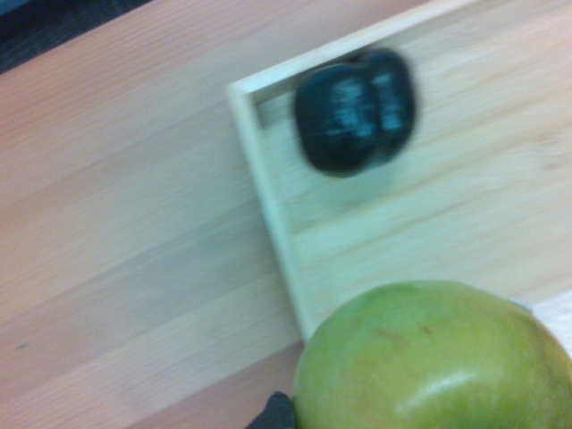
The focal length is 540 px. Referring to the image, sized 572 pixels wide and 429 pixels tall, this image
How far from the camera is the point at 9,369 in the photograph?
30.8cm

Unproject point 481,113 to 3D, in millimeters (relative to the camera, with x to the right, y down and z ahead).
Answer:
(107, -53, 301)

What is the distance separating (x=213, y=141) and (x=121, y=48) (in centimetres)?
7.4

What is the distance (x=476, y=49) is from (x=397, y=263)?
0.414ft

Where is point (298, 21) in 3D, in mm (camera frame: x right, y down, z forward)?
(6, -109, 315)

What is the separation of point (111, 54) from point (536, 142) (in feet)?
0.80

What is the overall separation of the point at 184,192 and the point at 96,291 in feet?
0.24

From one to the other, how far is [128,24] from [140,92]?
1.55 inches

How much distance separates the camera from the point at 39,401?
1.013 ft

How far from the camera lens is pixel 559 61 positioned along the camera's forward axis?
303 mm

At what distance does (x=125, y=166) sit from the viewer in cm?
31.1

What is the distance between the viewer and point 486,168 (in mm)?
301

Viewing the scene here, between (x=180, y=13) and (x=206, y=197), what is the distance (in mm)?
107

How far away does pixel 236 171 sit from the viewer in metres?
0.31

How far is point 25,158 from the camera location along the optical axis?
1.014 ft

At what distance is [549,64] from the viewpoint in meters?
0.30

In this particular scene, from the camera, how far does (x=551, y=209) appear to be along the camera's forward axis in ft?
0.99

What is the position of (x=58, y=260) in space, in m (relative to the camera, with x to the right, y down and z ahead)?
(-0.129, 0.029, 0.308)
